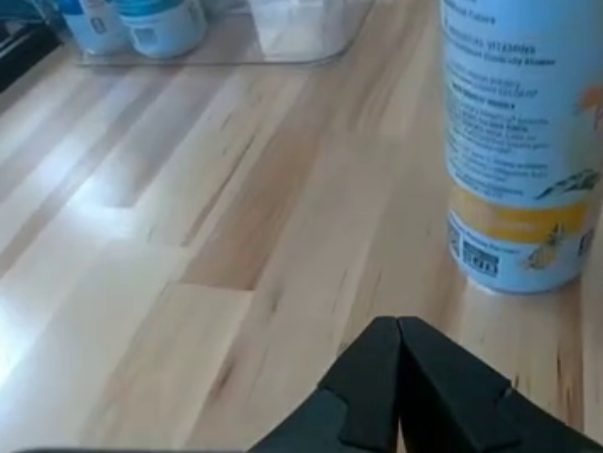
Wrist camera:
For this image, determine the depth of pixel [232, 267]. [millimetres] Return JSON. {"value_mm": 251}
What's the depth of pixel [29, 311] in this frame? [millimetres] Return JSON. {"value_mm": 258}
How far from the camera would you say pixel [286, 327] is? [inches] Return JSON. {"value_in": 8.7}
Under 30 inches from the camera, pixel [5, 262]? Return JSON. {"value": true}
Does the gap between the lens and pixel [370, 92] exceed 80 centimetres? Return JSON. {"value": false}
